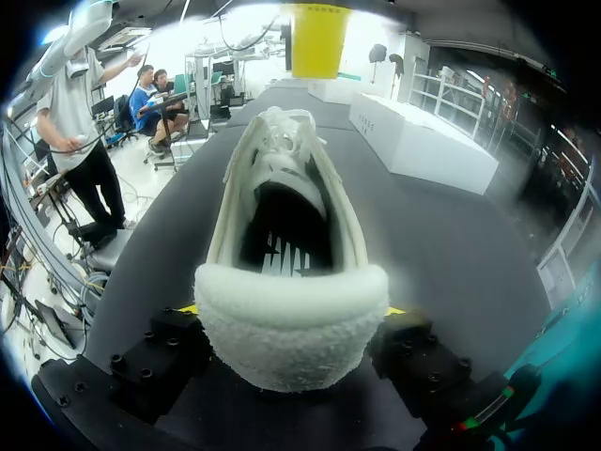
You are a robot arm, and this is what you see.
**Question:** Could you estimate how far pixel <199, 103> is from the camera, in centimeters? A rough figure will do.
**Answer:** Roughly 157 cm

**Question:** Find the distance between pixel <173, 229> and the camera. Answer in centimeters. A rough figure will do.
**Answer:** Roughly 19 cm

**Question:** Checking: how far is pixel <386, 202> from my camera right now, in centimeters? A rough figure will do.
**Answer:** Roughly 25 cm

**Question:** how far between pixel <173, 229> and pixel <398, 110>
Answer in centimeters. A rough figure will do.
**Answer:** Roughly 43 cm

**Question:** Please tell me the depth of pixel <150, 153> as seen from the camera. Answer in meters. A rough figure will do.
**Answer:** Roughly 2.10 m

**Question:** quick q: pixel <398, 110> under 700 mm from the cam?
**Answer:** Yep

